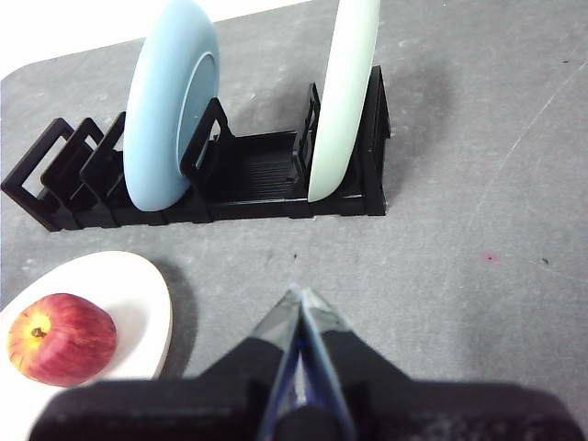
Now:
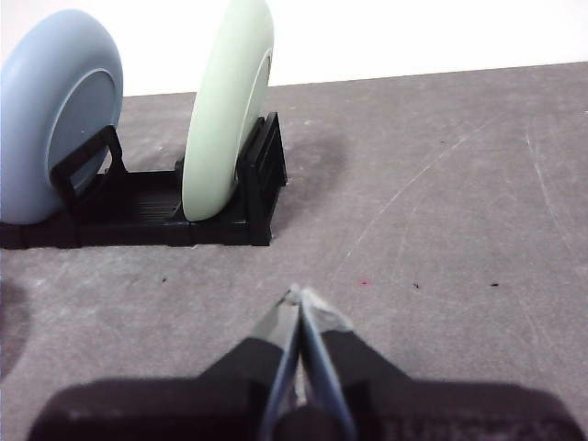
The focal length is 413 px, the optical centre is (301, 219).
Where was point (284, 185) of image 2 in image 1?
[388, 137]
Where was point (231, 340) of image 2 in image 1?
[368, 319]
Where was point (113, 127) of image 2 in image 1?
[216, 98]
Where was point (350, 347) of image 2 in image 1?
on the gripper
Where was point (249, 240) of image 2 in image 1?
[365, 210]
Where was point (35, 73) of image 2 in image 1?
[158, 92]
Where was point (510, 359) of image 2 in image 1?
out of view
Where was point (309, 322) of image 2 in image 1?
on the gripper
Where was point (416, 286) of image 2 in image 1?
[545, 261]
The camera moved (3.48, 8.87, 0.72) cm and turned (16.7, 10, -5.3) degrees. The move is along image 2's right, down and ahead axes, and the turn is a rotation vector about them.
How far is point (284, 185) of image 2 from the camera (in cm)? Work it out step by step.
In image 1: (388, 137)
Lens distortion: small
With the camera's turn undone = (388, 137) rotated by (-16.7, -10, 5.3) degrees = (315, 264)
Parallax in y = 264 − 185 = 79 px
Pixels from centre = 264 − 219 = 45 px
Depth = (focal length × move down − pixels from centre × move ahead) / parallax = (413 × 8.87 − 45 × 0.72) / 79 = (3663.31 − 32.4) / 79 = 3630.91 / 79 = 46.0 cm
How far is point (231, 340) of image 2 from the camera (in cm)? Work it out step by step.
In image 1: (368, 319)
Lens distortion: small
With the camera's turn undone = (368, 319) rotated by (-16.7, -10, 5.3) degrees = (282, 462)
Parallax in y = 462 − 340 = 122 px
Pixels from centre = 462 − 219 = 243 px
Depth = (focal length × move down − pixels from centre × move ahead) / parallax = (413 × 8.87 − 243 × 0.72) / 122 = (3663.31 − 174.96) / 122 = 3488.35 / 122 = 28.6 cm
